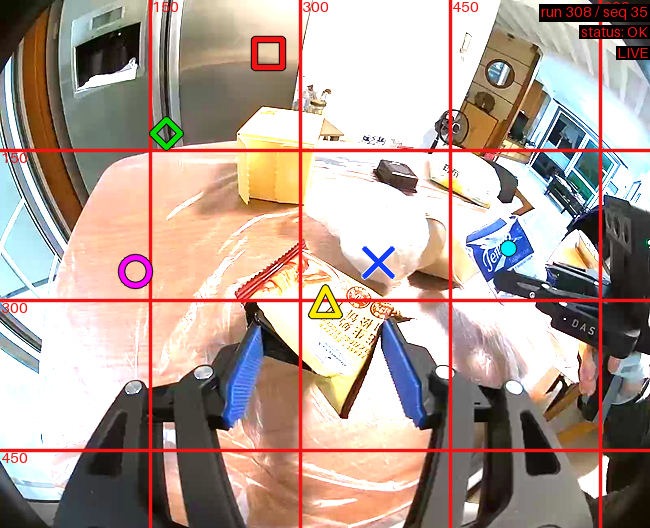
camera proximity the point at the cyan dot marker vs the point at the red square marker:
the point at the cyan dot marker
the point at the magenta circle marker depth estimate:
172 millimeters
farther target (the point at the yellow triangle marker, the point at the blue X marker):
the point at the blue X marker
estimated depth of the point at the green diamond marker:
641 millimeters
